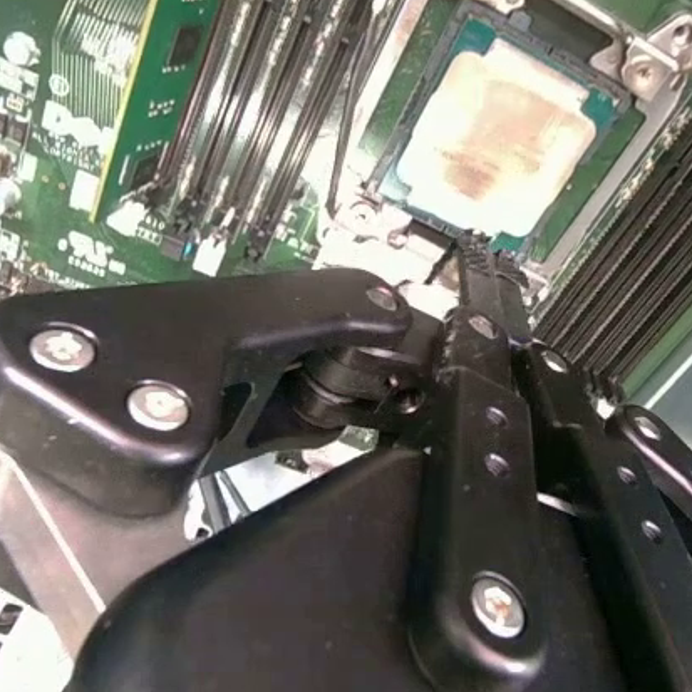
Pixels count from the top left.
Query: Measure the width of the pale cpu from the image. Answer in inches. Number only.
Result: 1.7
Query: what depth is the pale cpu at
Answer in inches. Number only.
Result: 6.8
